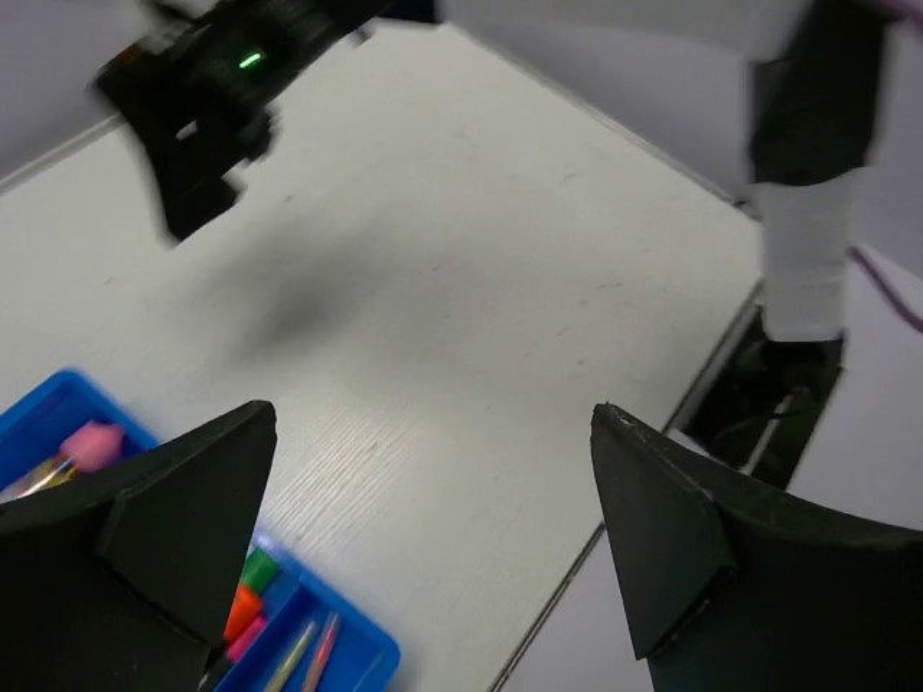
The orange-capped highlighter: how far in front of the fingers, along the direction the hand points? Reply in plain English. Answer: 43 mm or so.
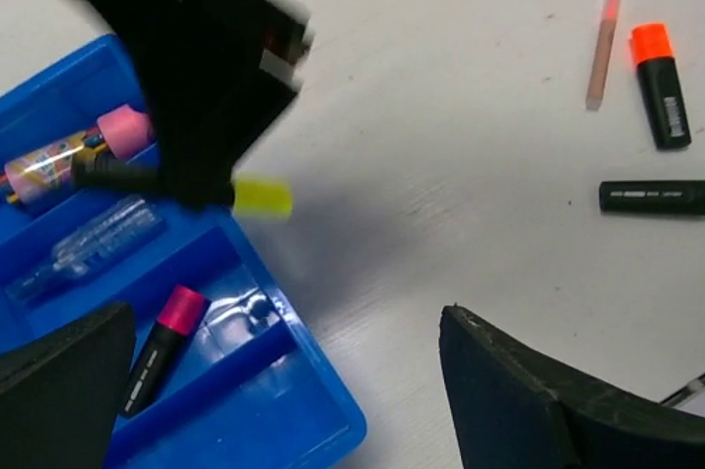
The orange-capped highlighter located at 654,58: how far in front of the fingers, along the direction the hand points? Reply in plain English. Answer: 316 mm or so.
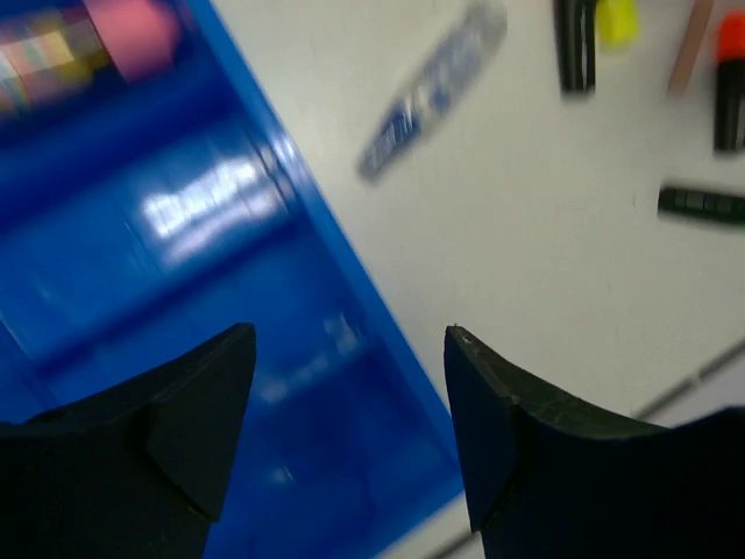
The blue tray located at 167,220: how far in front of the fingers, along the direction the hand points? Reply in plain English. Answer: 131 mm or so.
